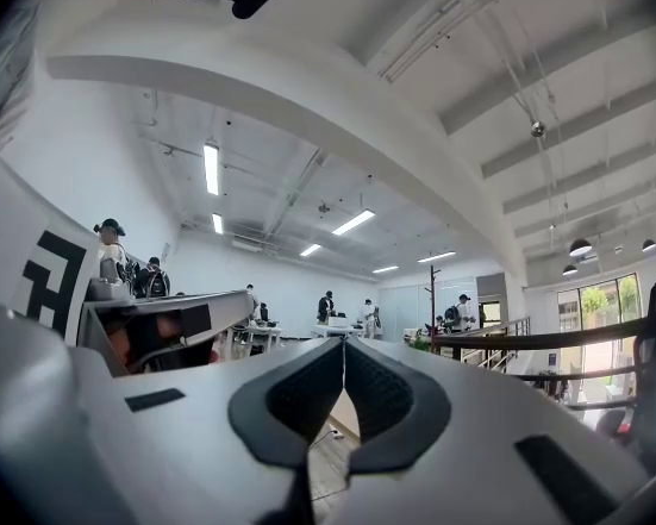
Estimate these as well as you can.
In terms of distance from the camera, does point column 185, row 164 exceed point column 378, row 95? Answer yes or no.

yes

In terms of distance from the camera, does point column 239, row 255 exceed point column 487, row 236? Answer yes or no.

yes

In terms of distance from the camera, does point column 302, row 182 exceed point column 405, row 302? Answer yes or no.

no

